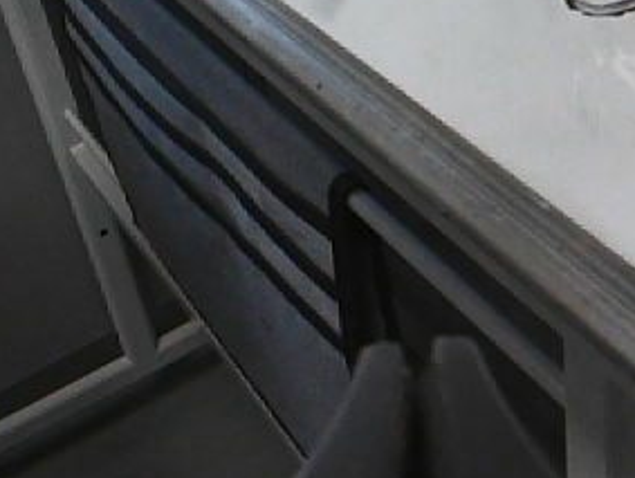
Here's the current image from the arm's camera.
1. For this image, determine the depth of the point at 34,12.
Roughly 996 mm
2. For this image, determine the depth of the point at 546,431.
Roughly 330 mm
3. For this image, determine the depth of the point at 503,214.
Roughly 276 mm
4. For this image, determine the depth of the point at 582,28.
Roughly 269 mm
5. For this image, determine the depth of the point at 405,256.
Roughly 355 mm
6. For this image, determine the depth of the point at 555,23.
Roughly 276 mm
